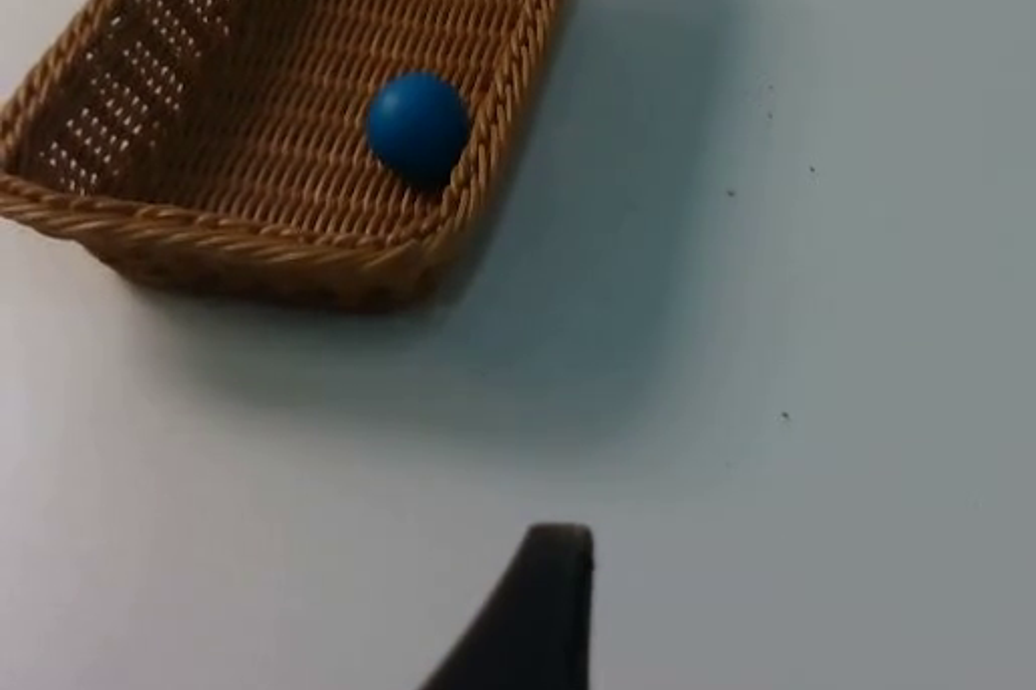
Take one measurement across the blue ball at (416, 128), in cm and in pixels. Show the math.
Physical span ≈ 4.5 cm
Edges: (395, 172), (441, 78)
Span in the image = √((441 − 395)² + (172 − 78)²) = 105 px
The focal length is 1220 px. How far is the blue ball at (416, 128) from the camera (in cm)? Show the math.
Depth = focal length × physical span ÷ span in the image = 1220 × 4.5 ÷ 105 = 52.3 cm
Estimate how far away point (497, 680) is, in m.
0.085
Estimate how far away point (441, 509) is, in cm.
44.5
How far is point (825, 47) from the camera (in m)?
0.619
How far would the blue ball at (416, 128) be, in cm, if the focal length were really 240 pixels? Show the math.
Depth = focal length × physical span ÷ span in the image = 240 × 4.5 ÷ 105 = 10.3 cm
